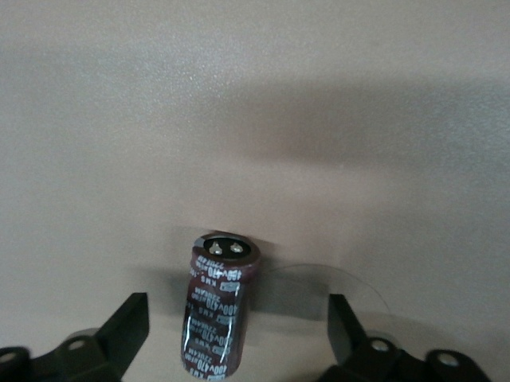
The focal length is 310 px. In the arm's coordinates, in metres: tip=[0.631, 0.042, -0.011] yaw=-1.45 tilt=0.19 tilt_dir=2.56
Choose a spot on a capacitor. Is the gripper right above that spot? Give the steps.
Capacitor: at (217, 307)
Going straight down, the gripper lands at: (238, 310)
Error right in the image: about -0.002 m
Error up in the image: about 0.022 m
Image right, in the arm's axes = (cos(yaw), sin(yaw)) = (cos(-1.45), sin(-1.45)) = (0.121, -0.993)
Image up, in the arm's axes = (-sin(yaw), cos(yaw)) = (0.993, 0.121)
Move = error right * image right + error up * image up = -0.002 * (0.121, -0.993) + 0.022 * (0.993, 0.121) = (0.022, 0.005) m
New position = tip + move = (0.631, 0.042) + (0.022, 0.005) = (0.653, 0.047) m
Distance to move = sqrt(0.022^2 + 0.005^2) = 0.023 m
Lined up (within 0.02 m)? 0.023 >= 0.02, so no
